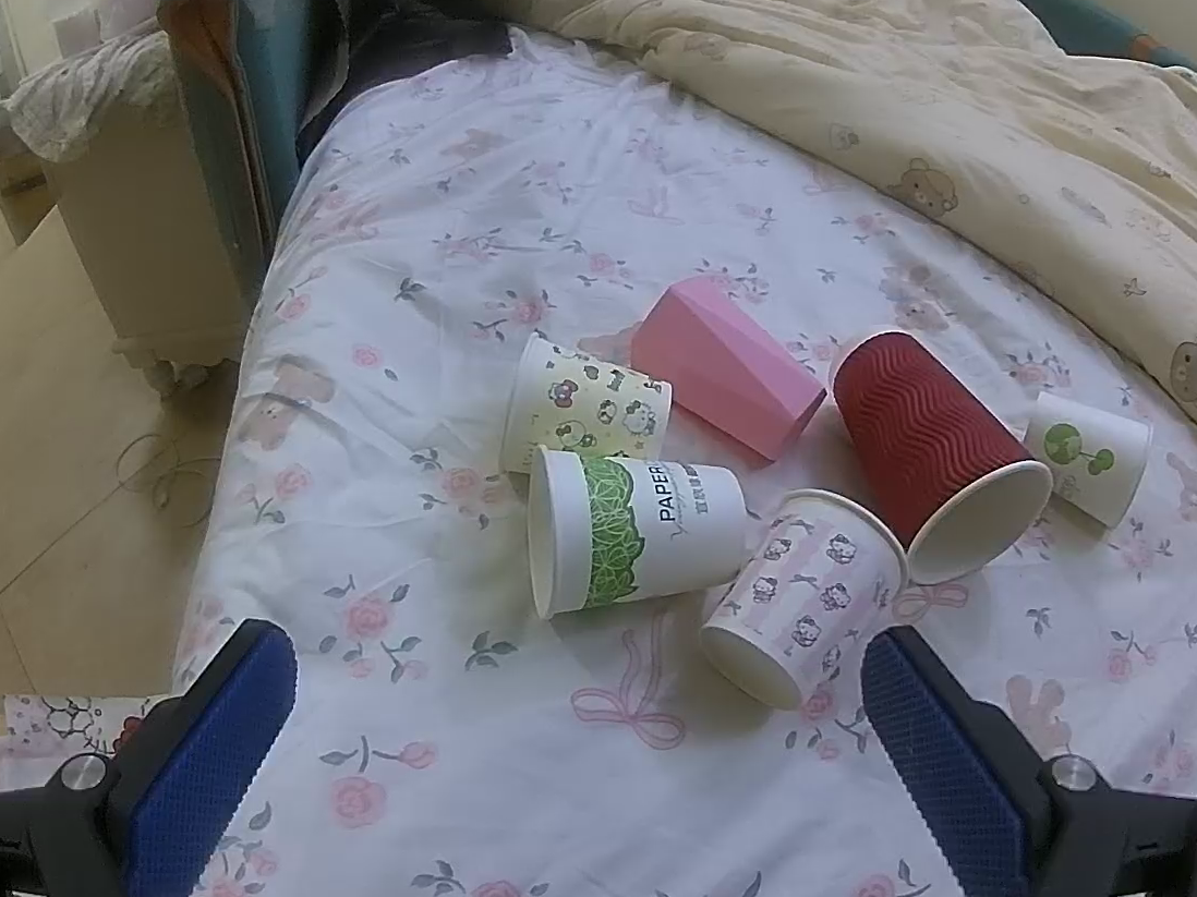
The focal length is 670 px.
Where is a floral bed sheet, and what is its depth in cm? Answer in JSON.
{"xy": [573, 883], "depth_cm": 20.4}
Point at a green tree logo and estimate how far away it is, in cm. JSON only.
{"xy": [1091, 458], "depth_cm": 30.5}
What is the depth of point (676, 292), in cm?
34.3
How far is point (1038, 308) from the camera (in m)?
0.445
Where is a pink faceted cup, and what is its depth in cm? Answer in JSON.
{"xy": [732, 371], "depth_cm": 33.1}
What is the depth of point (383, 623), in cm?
27.0
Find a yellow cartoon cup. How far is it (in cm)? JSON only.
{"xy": [584, 409], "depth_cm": 29.5}
